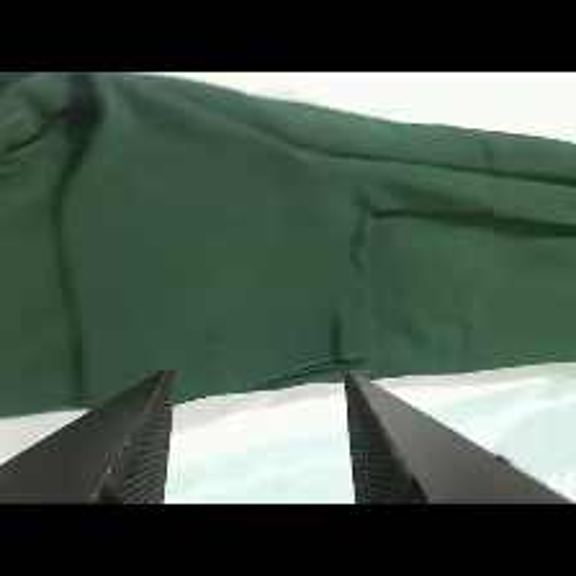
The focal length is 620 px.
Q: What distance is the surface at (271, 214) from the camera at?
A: 14.1 inches
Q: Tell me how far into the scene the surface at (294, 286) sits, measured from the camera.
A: 14.4 inches
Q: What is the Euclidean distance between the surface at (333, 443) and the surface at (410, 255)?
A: 5.2 inches
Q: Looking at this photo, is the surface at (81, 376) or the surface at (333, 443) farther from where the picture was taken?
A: the surface at (333, 443)
